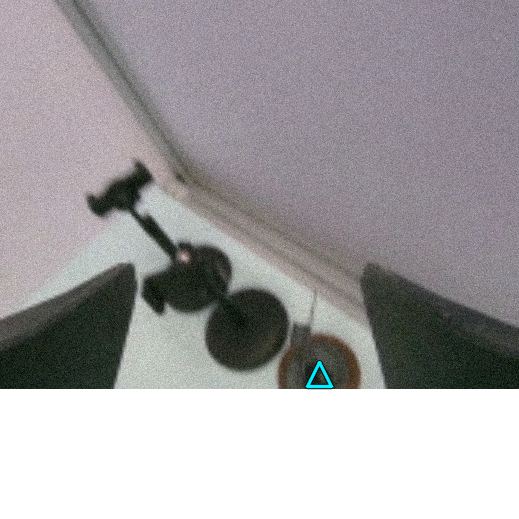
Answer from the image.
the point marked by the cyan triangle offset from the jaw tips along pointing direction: 6.1 cm
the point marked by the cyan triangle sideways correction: 7.5 cm to the right
